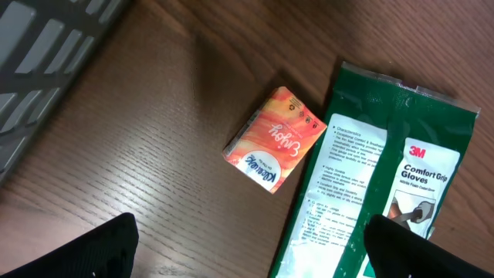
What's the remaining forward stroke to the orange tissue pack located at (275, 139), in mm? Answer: Roughly 111 mm.
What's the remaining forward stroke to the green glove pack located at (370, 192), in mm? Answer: Roughly 107 mm.
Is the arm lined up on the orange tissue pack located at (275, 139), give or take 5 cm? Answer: Yes.
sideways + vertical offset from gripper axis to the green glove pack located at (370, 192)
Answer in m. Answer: You'd move 0.109 m right and 0.068 m down.
